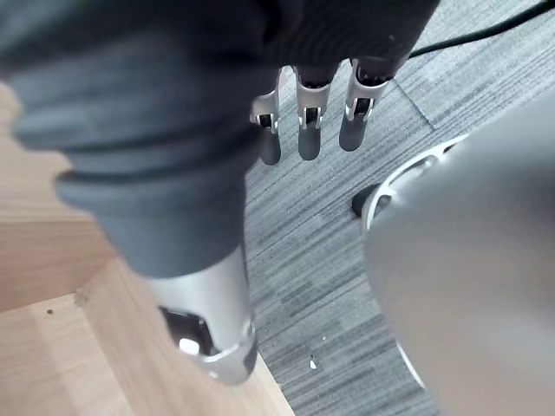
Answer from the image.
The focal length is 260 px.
[INFO] viewer distance to the surface at (538, 367): 9.5cm.
[INFO] distant one of the surface at (474, 256), the surface at (385, 145): The surface at (385, 145).
[INFO] camera depth of the surface at (294, 245): 61.1cm.
[INFO] lens-to-surface at (510, 107) distance: 48.2cm.
[INFO] depth at the surface at (375, 66): 10.3cm.
